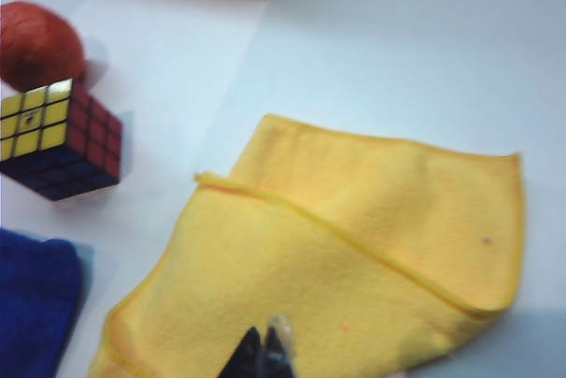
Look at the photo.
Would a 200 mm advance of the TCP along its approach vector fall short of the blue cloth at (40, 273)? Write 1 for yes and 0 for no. 0
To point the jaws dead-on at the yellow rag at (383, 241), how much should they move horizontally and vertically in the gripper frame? Aligning the claw with the yellow rag at (383, 241) in gripper coordinates takes 51 mm to the right and 77 mm down.
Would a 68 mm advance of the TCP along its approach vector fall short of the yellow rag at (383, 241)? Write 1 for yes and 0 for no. 1
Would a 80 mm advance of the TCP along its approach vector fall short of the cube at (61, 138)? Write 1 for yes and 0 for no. 1
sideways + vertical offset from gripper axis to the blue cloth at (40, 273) It's 158 mm to the left and 112 mm down in the gripper's frame.
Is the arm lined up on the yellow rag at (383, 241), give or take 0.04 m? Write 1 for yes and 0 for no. 0
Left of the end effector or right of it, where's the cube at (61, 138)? left
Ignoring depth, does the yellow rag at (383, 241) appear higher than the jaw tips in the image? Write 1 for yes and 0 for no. 1.
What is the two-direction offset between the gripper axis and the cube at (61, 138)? In the gripper frame, pointing the fingers straight at the cube at (61, 138) calls for a shift of 147 mm to the left and 42 mm down.
